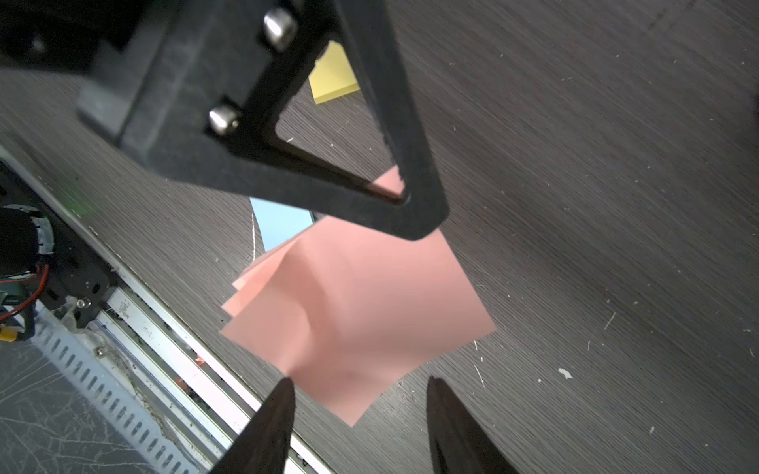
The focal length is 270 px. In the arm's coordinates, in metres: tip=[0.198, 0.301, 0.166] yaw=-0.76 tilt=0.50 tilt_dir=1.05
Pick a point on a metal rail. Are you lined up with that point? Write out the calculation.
Metal rail: pixel (165, 311)
Spot straight below the gripper: (373, 366)
Offset right in the picture ≈ -0.226 m
Offset up in the picture ≈ -0.016 m (measured in the arm's xy plane; from this camera angle, the point appears above the landing spot)
Picture right, in the arm's axes = (cos(yaw), sin(yaw)) = (cos(-0.76), sin(-0.76)) = (0.725, -0.689)
Picture up, in the arm's axes = (-sin(yaw), cos(yaw)) = (0.689, 0.725)
Move = offset right × picture right + offset up × picture up = -0.226 × (0.725, -0.689) + (-0.016) × (0.689, 0.725) = (-0.175, 0.144) m
Goal = tip + move = (0.198, 0.301) + (-0.175, 0.144) = (0.023, 0.445) m
Distance to move = √((-0.175)² + 0.144²) = 0.227 m
Lined up (within 0.02 m)? 0.227 ≥ 0.02, so no
